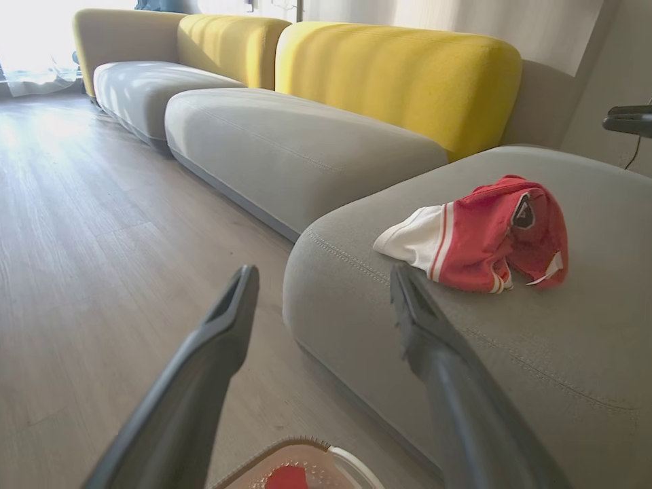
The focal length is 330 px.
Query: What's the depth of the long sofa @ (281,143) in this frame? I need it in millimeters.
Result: 963 mm.
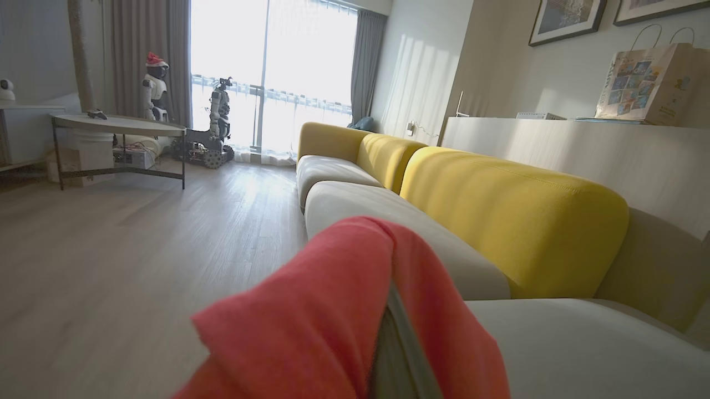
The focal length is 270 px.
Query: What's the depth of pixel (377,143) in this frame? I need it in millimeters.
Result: 2368 mm.
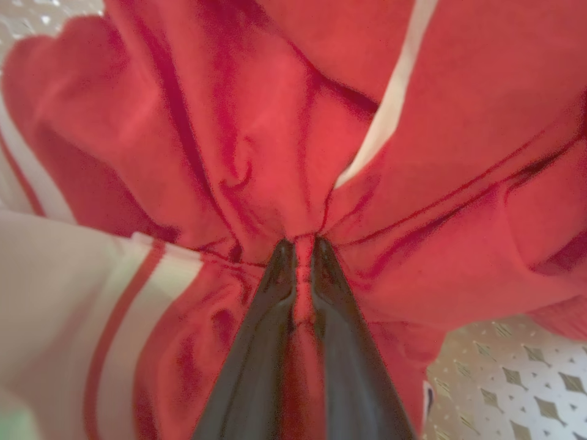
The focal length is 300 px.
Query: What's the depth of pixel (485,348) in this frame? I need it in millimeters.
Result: 195 mm.
